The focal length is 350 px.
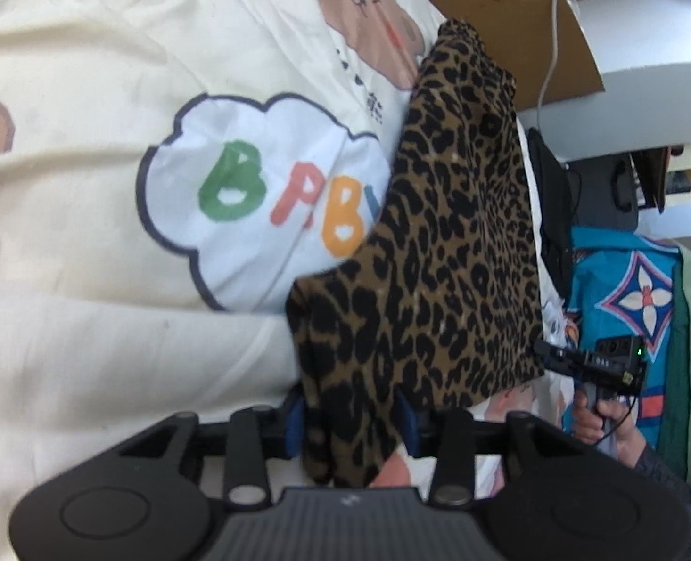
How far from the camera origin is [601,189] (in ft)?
2.713

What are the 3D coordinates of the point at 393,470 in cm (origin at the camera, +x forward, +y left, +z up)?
(18.1, -2.8, -11.1)

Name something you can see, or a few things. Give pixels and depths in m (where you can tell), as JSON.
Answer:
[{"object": "blue patterned cloth", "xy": [637, 298], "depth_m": 0.531}, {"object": "cardboard sheet", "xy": [518, 25]}, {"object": "cream bedspread", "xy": [94, 307], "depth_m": 0.089}, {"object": "leopard-print garment", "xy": [453, 260], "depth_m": 0.240}]

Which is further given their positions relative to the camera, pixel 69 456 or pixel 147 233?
pixel 147 233

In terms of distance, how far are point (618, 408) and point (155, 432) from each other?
528 mm

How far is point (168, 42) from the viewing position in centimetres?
11.5

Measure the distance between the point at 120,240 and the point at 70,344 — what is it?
38 millimetres

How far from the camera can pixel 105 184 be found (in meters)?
0.095

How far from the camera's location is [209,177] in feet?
0.411

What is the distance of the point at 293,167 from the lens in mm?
156

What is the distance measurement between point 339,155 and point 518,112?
1.955 feet

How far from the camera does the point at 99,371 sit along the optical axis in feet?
0.280

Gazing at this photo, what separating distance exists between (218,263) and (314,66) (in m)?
0.136

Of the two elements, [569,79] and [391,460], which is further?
[569,79]

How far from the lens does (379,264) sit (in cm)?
17.8

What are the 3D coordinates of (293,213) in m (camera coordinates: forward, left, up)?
(0.150, 0.023, 0.030)

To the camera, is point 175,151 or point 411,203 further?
point 411,203

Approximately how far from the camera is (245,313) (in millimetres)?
131
